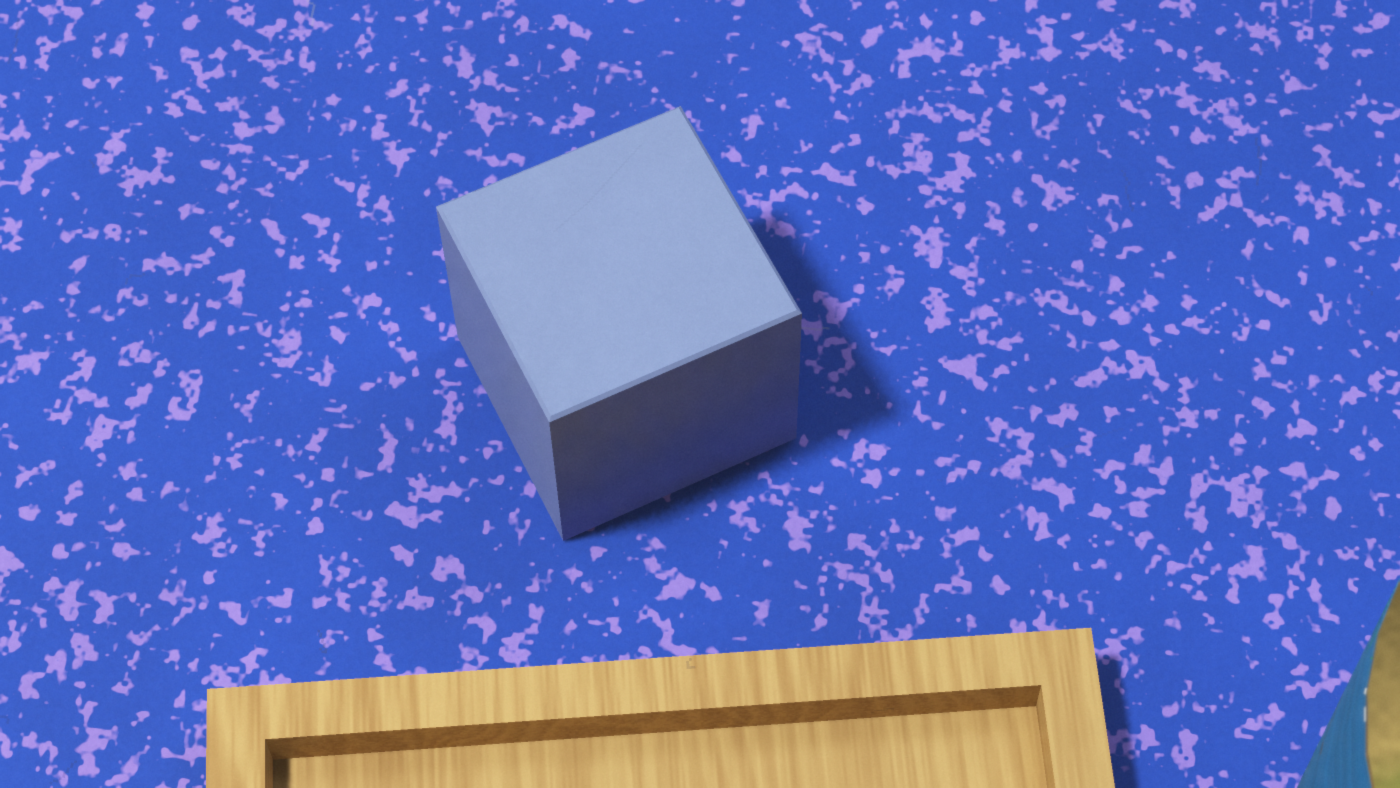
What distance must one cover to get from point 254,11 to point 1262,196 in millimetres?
151

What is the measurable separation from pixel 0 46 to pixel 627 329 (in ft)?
0.401

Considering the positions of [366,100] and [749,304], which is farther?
[366,100]

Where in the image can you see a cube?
(623, 320)

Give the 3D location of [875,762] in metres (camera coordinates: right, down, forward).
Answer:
(0.022, 0.047, 0.368)

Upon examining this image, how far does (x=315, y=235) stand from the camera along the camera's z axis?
0.410 metres

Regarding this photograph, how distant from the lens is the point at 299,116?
42.0cm

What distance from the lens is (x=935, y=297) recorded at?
404mm

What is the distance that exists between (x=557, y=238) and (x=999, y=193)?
76 mm

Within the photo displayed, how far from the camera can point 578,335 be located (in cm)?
36.2

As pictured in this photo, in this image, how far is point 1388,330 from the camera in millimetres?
401

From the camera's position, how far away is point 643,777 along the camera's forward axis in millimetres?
368

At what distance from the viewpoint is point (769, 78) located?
0.422 m

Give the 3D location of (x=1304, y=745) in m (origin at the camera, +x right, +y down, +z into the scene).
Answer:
(0.078, 0.045, 0.372)

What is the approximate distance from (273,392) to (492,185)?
0.161 ft

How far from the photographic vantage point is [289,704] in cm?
36.5

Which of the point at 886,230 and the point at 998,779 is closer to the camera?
the point at 998,779

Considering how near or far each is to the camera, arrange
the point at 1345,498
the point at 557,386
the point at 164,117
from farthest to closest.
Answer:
the point at 164,117
the point at 1345,498
the point at 557,386
